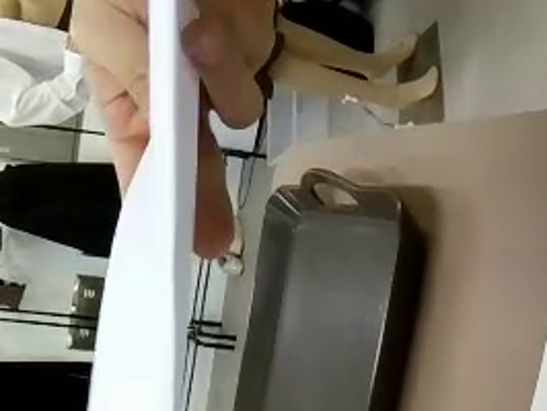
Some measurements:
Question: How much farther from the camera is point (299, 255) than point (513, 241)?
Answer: About 30.1 cm

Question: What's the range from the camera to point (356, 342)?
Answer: About 54.2 cm

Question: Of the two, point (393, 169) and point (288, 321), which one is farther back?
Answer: Point (288, 321)

